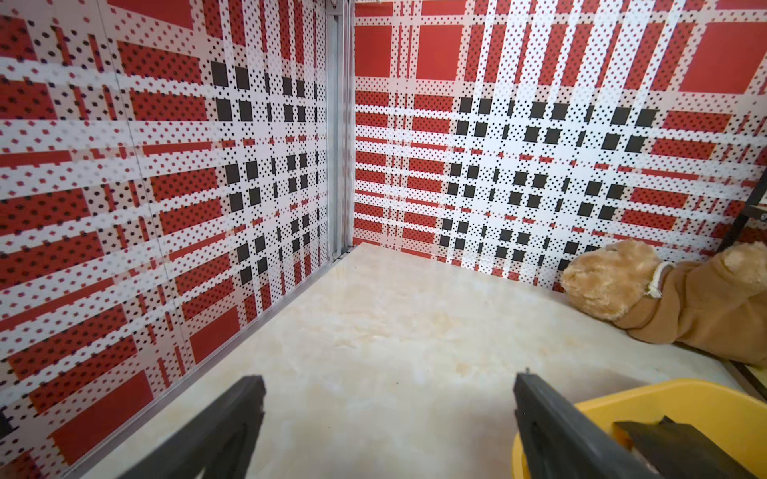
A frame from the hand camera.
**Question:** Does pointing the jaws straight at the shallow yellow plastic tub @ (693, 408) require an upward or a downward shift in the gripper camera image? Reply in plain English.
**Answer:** The answer is down.

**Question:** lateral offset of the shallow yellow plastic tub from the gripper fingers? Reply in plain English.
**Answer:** It's 270 mm right.

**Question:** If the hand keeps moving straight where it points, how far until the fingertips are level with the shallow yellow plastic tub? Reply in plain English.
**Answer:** 84 mm in the pointing direction.

